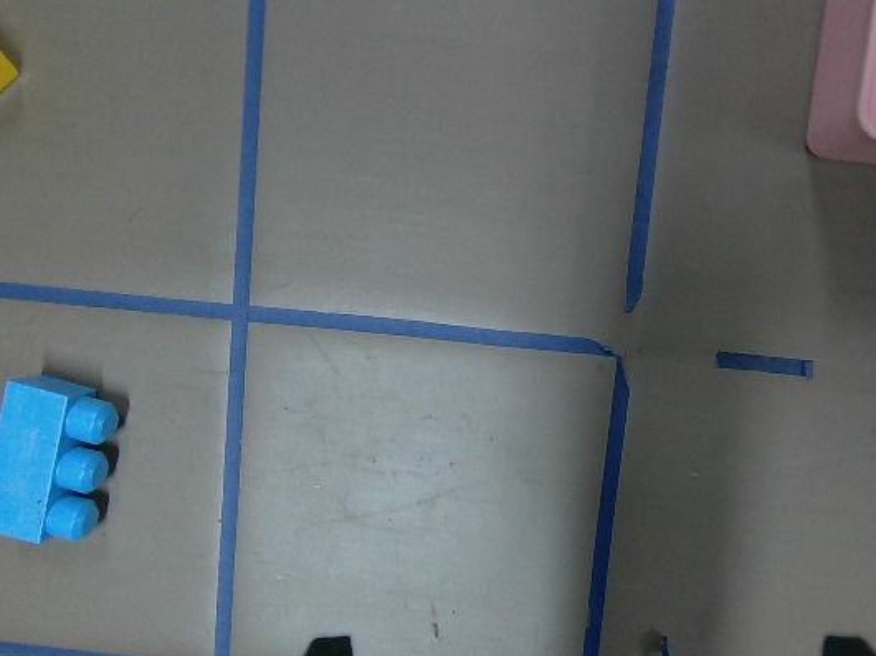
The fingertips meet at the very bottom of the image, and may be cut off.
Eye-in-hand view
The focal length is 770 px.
[request] I need to line up with the blue brick. How far sideways?
[reply] 30.0 cm left
[request] From the tips of the fingers, how far forward along the approach axis is the blue brick?
[reply] About 29.2 cm
